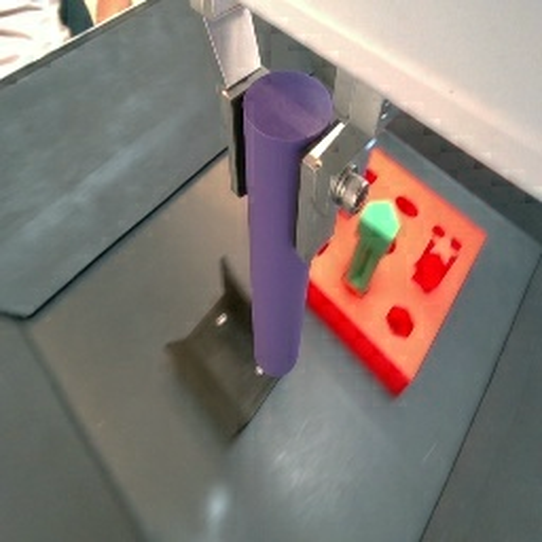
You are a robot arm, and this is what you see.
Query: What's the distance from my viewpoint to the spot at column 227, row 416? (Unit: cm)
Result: Maybe 38.8 cm.
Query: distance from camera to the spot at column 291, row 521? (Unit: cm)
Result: It's 37.1 cm away.
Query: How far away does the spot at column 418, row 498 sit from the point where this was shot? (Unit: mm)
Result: About 385 mm from the camera.
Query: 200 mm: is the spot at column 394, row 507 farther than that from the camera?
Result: Yep.
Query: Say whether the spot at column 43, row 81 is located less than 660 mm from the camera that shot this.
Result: Yep.
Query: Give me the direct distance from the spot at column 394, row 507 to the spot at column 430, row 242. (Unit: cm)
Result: Roughly 24.6 cm.
